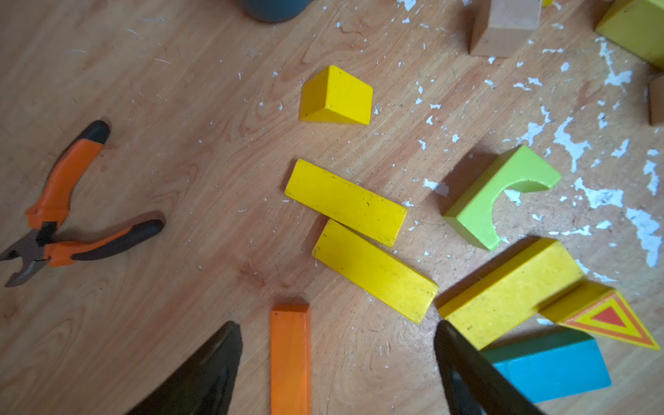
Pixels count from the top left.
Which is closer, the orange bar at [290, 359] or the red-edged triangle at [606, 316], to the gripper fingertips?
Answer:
The orange bar.
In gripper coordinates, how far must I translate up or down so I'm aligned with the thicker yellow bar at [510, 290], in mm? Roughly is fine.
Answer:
Down 32mm.
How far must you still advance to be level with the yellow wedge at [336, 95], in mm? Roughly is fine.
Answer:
117mm.
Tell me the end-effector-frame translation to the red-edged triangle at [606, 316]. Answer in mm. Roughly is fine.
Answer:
Right 159mm, down 30mm and forward 30mm.
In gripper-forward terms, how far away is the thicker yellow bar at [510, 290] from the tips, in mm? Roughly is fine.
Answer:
51mm.
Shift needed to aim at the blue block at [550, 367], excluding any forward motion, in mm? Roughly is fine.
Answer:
Right 140mm and down 71mm.
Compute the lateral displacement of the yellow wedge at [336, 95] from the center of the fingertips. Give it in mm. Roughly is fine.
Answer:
Right 1mm.
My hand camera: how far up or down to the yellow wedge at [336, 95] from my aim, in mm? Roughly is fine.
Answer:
Up 76mm.
